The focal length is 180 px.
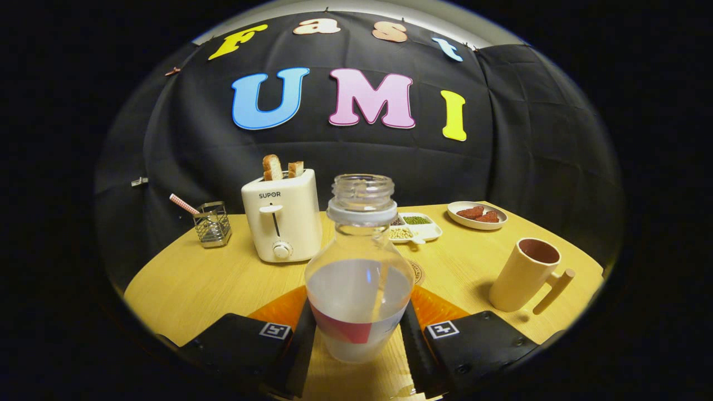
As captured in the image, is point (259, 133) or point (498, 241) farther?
point (259, 133)

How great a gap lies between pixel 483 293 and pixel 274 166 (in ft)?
1.502

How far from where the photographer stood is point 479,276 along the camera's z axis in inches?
9.76

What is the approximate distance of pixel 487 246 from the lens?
13.42 inches

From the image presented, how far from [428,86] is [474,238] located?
781 mm

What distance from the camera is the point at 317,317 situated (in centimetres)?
9.0

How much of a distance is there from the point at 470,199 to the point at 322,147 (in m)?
0.824

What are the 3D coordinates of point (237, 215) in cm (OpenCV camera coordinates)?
(-42.4, 3.1, 52.0)

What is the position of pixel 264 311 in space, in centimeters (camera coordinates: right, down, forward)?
(-5.9, 7.3, 8.2)

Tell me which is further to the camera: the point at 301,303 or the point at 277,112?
the point at 277,112

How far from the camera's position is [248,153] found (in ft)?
1.710

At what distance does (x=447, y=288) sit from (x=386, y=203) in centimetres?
23.8

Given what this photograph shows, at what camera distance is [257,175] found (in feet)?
1.812

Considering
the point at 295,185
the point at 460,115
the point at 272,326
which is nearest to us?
the point at 272,326

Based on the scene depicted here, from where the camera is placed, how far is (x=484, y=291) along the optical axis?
0.209m

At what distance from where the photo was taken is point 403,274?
0.089 metres

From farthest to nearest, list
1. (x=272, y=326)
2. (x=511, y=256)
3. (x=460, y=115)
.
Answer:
(x=460, y=115)
(x=511, y=256)
(x=272, y=326)

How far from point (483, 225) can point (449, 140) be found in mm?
542

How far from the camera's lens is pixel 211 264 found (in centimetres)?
25.2

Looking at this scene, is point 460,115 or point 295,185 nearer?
point 295,185

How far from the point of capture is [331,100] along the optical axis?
54.3 centimetres

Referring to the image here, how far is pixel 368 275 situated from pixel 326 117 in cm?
63.6

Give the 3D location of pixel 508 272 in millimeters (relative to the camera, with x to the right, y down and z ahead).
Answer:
(190, 95, 164)
